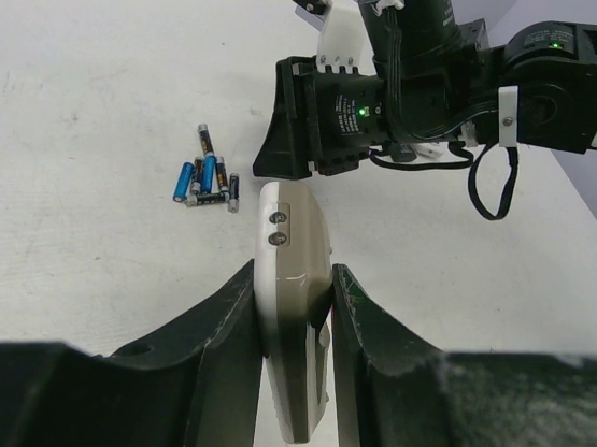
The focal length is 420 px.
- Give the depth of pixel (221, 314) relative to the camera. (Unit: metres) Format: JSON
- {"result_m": 0.095}
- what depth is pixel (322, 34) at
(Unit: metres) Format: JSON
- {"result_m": 0.335}
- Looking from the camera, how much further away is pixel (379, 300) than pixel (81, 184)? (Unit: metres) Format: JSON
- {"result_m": 0.073}
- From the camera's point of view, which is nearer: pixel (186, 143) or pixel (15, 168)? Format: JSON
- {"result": "pixel (15, 168)"}
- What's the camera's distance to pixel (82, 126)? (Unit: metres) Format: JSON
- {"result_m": 0.397}
